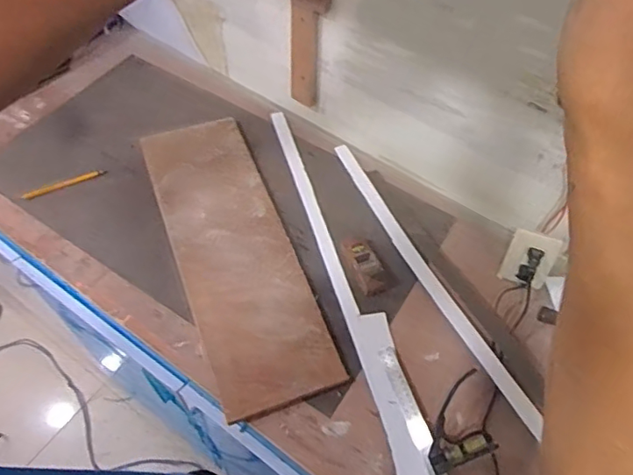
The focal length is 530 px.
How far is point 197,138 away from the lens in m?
1.082

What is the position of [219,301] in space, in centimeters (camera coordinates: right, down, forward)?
(-16.0, 10.6, 86.9)

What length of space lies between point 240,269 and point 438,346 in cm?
35.9

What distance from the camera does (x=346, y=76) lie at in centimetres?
101.9

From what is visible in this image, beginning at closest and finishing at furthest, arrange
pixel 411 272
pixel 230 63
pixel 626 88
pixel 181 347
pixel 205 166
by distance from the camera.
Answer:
1. pixel 626 88
2. pixel 181 347
3. pixel 411 272
4. pixel 205 166
5. pixel 230 63

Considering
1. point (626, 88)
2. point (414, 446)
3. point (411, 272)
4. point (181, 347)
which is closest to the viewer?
point (626, 88)

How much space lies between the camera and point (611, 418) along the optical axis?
0.243m

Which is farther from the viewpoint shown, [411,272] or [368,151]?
[368,151]

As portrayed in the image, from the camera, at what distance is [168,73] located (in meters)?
1.236

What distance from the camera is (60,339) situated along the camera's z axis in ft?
5.347

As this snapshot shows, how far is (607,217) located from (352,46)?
0.812 meters

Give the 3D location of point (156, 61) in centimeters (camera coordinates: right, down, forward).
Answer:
(-38.2, -42.0, 125.9)

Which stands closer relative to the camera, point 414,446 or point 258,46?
point 414,446

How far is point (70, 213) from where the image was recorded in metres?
1.003

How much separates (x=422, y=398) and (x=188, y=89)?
33.36 inches

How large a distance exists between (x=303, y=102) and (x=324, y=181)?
0.172 metres

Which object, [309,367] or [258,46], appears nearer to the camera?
[309,367]

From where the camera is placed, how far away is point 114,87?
122.3cm

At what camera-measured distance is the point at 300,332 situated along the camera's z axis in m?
0.865

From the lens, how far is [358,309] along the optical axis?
906mm

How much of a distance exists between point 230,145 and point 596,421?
929 millimetres

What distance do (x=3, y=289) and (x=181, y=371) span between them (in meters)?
1.282

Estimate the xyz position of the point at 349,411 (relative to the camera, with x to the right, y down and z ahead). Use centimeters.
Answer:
(5.0, 26.6, 80.5)
